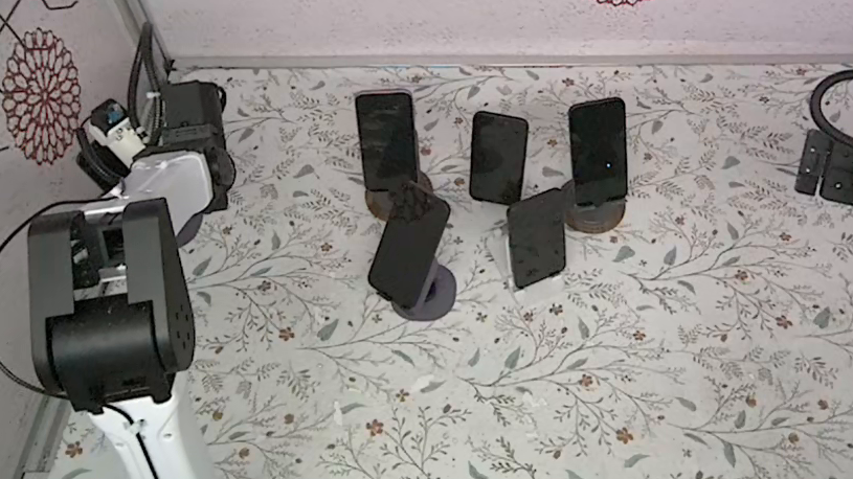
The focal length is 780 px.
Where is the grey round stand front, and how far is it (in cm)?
(439, 292), 98.4 cm
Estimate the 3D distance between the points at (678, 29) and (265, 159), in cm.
67.3
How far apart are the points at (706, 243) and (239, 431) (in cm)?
61.8
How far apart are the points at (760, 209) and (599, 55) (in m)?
0.368
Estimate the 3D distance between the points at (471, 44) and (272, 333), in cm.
55.1
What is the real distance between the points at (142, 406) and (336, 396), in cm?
36.2
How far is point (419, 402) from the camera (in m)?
0.894
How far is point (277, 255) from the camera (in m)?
1.022
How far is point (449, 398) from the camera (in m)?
0.897
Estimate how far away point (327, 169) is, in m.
1.106
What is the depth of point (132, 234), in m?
0.551
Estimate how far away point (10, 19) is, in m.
0.836
